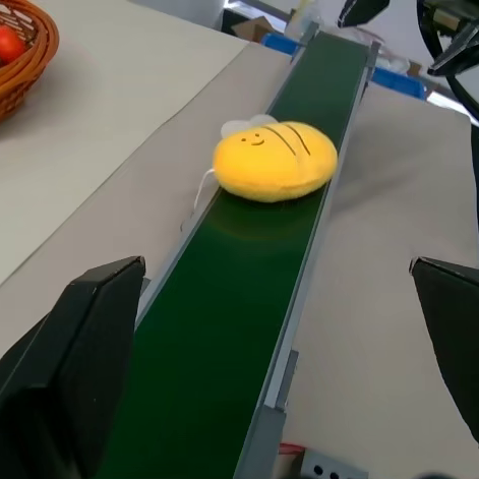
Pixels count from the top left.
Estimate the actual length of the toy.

9.3 centimetres

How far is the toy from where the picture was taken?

28.8 centimetres

